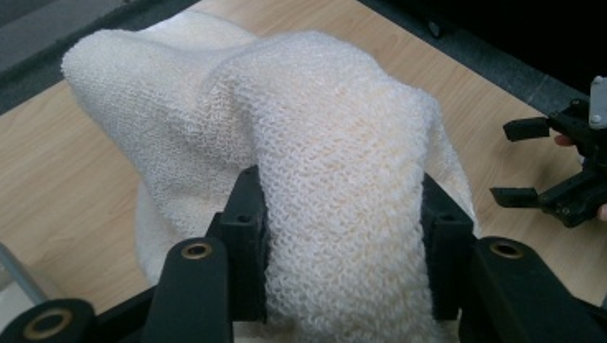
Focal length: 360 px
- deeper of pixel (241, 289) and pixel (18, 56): pixel (18, 56)
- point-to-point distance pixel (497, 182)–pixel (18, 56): 59.3 in
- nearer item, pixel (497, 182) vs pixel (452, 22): pixel (497, 182)
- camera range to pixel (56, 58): 49.4 in
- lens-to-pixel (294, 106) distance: 3.6 in
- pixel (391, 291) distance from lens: 3.0 in
